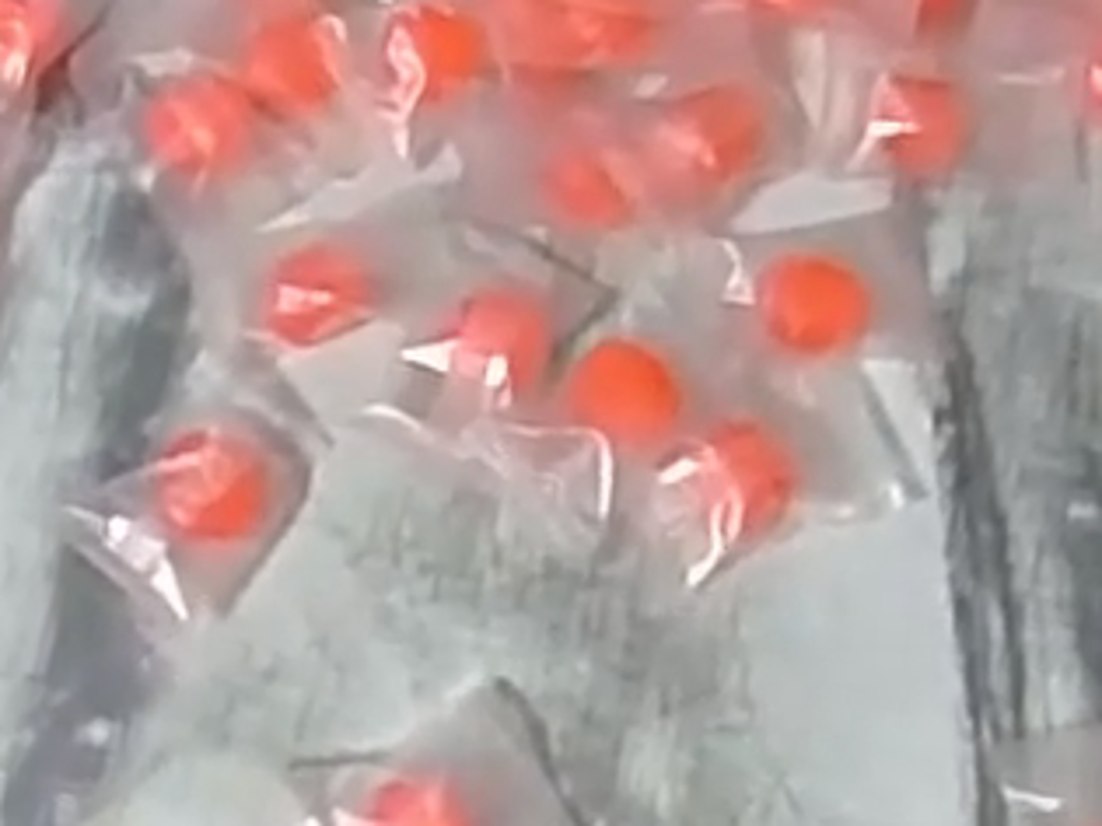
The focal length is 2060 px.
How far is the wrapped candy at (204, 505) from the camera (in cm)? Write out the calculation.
Edge pixels: (118, 583), (281, 428)
Real size ≈ 4.3 cm
Apparent size = sqrt((281 - 118)^2 + (583 - 428)^2) = 225 px
Depth = focal length * real size / apparent size = 2060 * 4.3 / 225 = 39.4 cm
